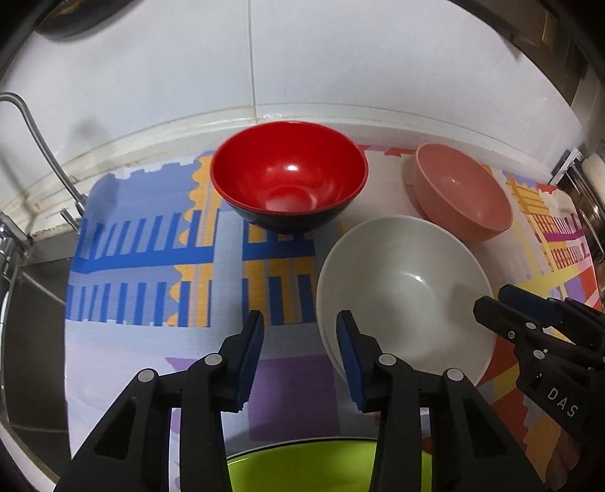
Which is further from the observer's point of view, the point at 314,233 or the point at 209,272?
the point at 314,233

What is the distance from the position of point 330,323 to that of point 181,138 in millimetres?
261

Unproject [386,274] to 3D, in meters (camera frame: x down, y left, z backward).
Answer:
(0.014, -0.068, -0.174)

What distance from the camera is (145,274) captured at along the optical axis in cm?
17.9

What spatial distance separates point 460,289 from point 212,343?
0.19 metres

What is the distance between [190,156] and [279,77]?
0.460 feet

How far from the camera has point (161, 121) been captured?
210 millimetres

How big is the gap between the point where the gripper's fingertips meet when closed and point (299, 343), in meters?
0.04

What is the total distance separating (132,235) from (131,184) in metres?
0.08

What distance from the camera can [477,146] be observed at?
261mm

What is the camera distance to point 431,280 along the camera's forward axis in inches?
6.48

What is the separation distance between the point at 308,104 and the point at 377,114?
8.9 cm

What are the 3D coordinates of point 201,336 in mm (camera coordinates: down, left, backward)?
(60, 74, -157)

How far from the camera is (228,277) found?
182mm

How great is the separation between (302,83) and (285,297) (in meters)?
0.22

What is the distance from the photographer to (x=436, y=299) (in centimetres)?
16.5

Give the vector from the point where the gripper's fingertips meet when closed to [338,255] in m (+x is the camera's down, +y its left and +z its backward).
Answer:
(-0.036, -0.023, -0.007)

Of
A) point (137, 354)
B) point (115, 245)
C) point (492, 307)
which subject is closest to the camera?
point (492, 307)

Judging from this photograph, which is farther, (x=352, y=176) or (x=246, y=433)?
(x=352, y=176)

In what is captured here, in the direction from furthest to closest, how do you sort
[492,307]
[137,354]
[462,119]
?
[462,119], [137,354], [492,307]

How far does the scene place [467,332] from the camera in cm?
12.9

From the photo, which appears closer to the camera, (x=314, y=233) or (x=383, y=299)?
(x=383, y=299)

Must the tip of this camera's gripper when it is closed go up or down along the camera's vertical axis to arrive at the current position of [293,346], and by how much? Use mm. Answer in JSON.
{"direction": "down", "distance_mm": 29}

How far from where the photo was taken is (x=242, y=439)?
120 mm

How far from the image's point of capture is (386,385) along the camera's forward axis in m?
0.07

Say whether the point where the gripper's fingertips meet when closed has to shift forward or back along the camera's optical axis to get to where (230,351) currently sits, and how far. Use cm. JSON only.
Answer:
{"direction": "back", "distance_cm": 4.9}

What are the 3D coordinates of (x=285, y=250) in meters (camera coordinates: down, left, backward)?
(-0.006, 0.012, -0.196)
